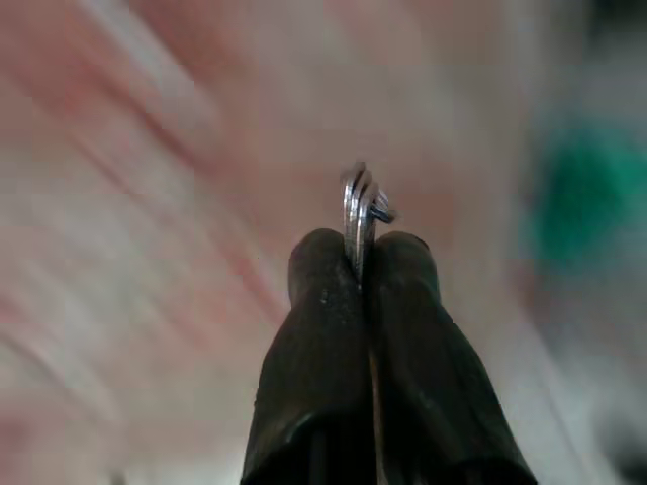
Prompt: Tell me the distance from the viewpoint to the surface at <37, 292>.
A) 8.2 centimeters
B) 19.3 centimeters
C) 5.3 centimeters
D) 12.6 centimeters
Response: B)

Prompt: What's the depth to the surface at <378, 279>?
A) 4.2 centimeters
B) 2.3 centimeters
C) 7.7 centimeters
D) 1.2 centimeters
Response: C)

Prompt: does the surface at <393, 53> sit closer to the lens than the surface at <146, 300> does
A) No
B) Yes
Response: B)

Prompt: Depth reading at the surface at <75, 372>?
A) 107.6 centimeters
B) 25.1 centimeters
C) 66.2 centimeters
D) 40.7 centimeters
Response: B)

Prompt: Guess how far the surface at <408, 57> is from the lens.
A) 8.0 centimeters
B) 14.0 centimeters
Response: B)

